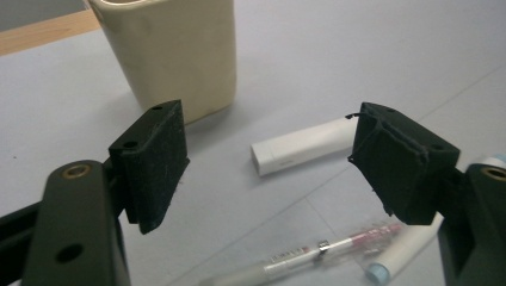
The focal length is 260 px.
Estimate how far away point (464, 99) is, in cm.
24.7
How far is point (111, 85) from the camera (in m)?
0.248
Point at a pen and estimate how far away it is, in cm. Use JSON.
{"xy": [316, 250], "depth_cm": 16.3}
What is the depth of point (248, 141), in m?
0.214
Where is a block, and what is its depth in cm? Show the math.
Position in the image: (301, 145)
Opposite edges: (302, 128), (311, 159)
Apparent size = sqrt((311 - 302)**2 + (159 - 128)**2) = 32 px
True size ~ 2.4 cm
Depth = focal length * true size / apparent size = 260 * 2.4 / 32 = 19.5 cm
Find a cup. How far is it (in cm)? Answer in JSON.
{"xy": [180, 54], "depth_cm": 16.5}
